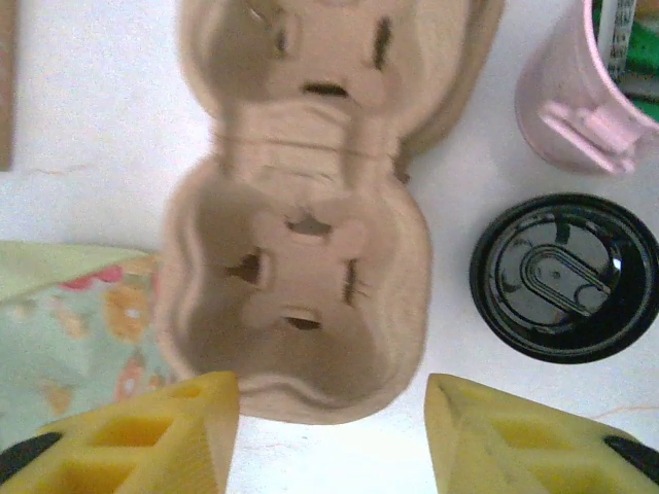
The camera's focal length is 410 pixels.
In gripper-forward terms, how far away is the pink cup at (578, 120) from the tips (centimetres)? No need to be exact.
Approximately 10cm
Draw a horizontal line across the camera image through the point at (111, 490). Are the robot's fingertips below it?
No
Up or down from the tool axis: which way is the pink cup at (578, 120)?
Up
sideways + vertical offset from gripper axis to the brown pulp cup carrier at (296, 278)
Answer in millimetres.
18mm left; 30mm down
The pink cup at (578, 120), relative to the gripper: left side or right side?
Right
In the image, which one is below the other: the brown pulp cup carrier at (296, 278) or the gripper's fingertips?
The gripper's fingertips
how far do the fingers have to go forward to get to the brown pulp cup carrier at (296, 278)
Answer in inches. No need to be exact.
Approximately 4in
